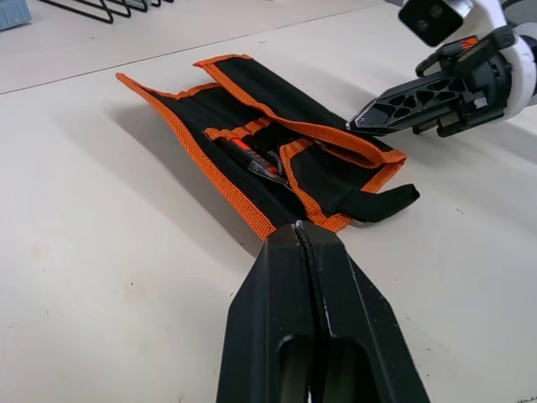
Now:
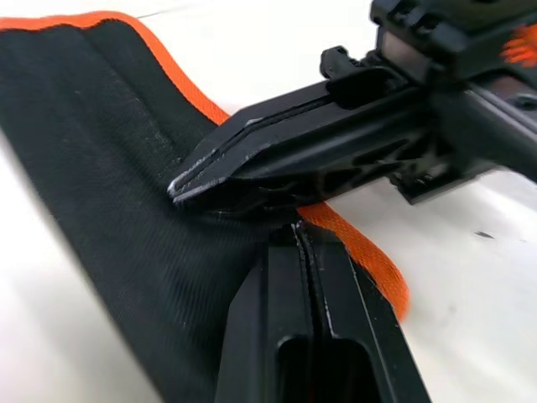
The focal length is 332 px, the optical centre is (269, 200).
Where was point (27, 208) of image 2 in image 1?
[132, 139]
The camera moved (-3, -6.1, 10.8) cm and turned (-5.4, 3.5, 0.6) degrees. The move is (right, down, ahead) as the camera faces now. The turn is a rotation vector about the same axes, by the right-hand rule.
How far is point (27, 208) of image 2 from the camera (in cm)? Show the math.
Same point in image 1: (132, 139)
Lens distortion: small
Without the rotation = (132, 139) rotated by (5.4, -3.5, -0.6) degrees = (103, 105)
Parallax in y = 105 − 208 = -103 px
Pixels from centre = 105 − 200 = -95 px
Depth = (focal length × move down − pixels from centre × move ahead) ÷ parallax = (332 × (-6.1) − (-95) × 10.8) ÷ (-103) = (-2025.2 − (-1026)) ÷ (-103) = -999.2 ÷ (-103) = 9.7 cm
